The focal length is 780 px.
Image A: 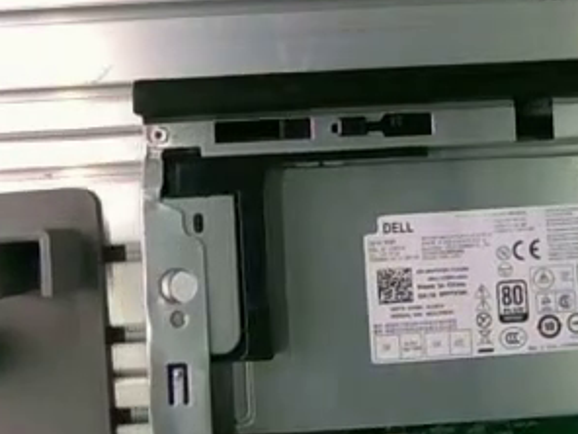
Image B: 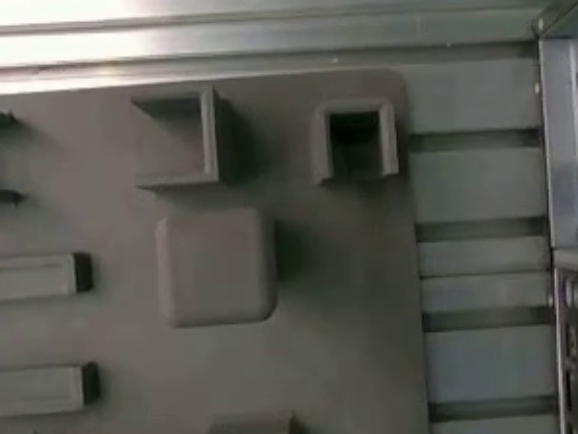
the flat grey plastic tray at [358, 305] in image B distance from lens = 34 centimeters
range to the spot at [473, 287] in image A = 22 centimeters
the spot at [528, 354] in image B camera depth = 34 centimeters
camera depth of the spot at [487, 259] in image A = 22 centimeters
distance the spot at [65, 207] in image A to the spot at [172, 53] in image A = 9 centimeters
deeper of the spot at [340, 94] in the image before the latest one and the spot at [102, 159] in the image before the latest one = the spot at [102, 159] in the image before the latest one
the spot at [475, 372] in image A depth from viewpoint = 22 centimeters
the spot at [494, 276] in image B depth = 34 centimeters
